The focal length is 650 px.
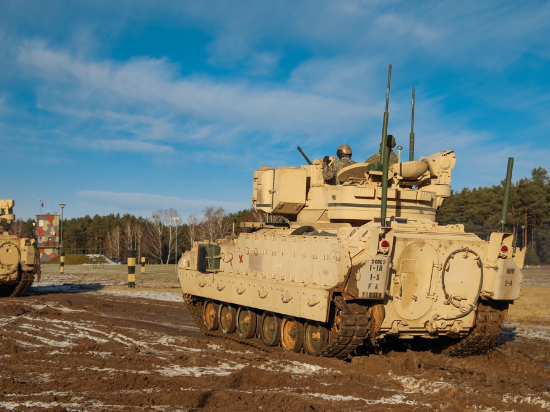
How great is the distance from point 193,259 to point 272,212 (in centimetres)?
281

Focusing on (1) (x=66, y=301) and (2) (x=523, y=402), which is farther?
(1) (x=66, y=301)

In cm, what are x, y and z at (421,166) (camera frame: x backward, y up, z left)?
(-1266, 77, -283)

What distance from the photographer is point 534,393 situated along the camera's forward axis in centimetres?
880

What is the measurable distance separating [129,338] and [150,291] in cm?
1167

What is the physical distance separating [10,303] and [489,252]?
16547mm

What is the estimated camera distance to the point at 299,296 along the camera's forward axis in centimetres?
1154

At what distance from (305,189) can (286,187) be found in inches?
17.4

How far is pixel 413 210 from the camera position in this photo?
42.3 feet

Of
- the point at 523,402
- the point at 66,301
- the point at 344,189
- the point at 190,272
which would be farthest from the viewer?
the point at 66,301

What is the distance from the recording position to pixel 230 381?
30.9ft

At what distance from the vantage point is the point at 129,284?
1101 inches

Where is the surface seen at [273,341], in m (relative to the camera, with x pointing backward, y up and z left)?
(-12.92, -2.67, 0.04)

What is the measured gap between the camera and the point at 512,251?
1141cm

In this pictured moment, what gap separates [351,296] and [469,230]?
29.7 ft

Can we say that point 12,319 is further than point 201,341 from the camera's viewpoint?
Yes

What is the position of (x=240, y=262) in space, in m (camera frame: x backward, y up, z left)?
(-14.11, -1.23, 0.75)

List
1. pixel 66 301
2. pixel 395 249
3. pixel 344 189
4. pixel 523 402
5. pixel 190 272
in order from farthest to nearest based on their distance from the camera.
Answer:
pixel 66 301 → pixel 190 272 → pixel 344 189 → pixel 395 249 → pixel 523 402

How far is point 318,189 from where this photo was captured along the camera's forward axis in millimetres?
13558

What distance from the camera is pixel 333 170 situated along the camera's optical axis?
45.4 feet

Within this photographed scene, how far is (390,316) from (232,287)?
14.7 feet

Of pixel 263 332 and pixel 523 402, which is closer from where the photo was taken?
pixel 523 402

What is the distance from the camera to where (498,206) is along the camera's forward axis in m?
46.9
